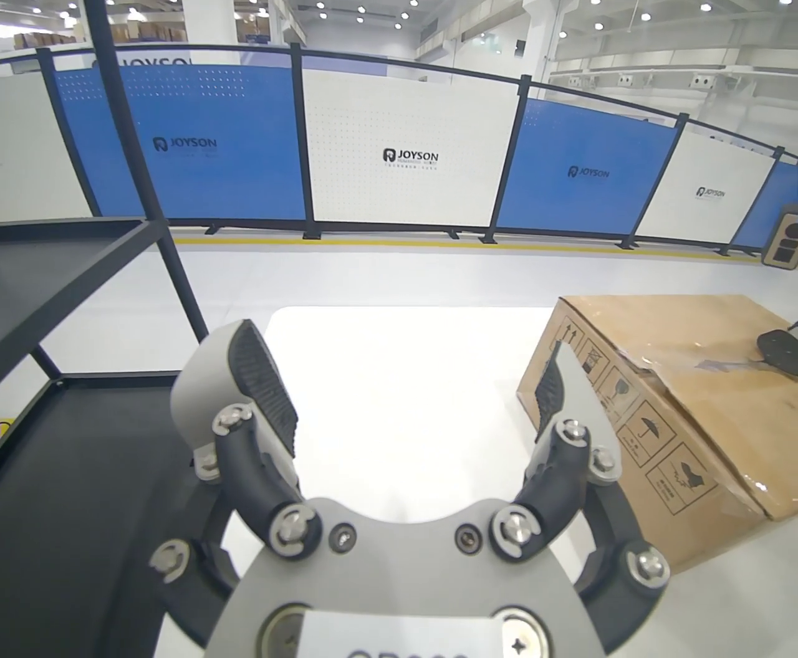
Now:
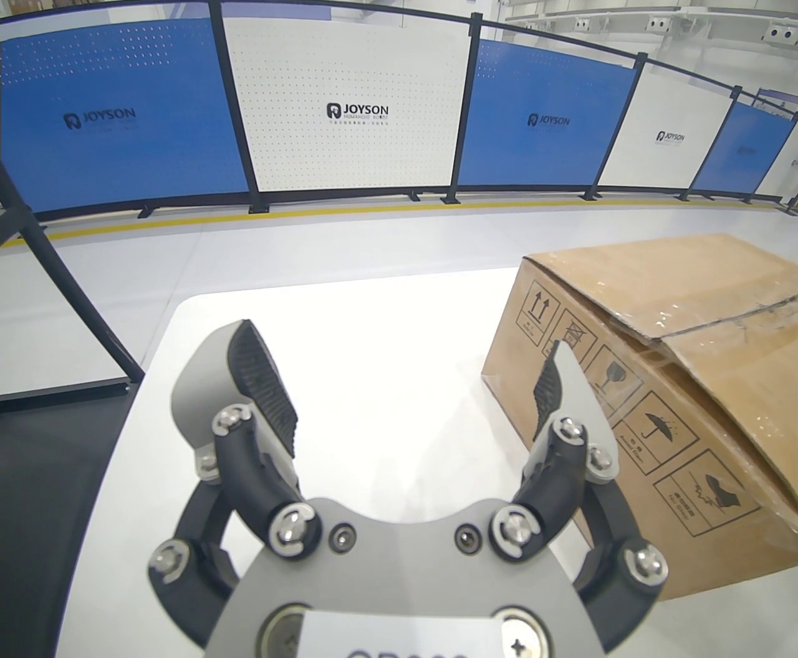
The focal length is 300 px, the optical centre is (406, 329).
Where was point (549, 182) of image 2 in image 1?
[586, 229]
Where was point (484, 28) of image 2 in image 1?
[531, 88]
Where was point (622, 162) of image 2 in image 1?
[661, 215]
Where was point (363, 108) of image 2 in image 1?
[415, 154]
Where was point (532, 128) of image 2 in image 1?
[571, 179]
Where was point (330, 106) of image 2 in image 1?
[386, 151]
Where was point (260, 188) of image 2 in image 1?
[316, 218]
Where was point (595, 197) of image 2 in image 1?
[632, 246]
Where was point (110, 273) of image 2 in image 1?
hidden
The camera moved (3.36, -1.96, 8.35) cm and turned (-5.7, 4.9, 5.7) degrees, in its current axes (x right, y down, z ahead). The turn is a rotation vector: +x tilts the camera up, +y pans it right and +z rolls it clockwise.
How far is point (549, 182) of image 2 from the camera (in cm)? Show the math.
Same point in image 1: (586, 229)
Lens distortion: small
With the camera's turn undone = (586, 229) rotated by (5.7, -4.9, -5.7) degrees = (547, 184)
Parallax in x = 547 − 549 = -2 px, too small to triangulate
Estimated depth ≈ 258.2 cm
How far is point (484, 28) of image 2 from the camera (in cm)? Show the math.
Same point in image 1: (531, 88)
Lens distortion: too large to triangulate
Estimated depth ≈ 174.5 cm
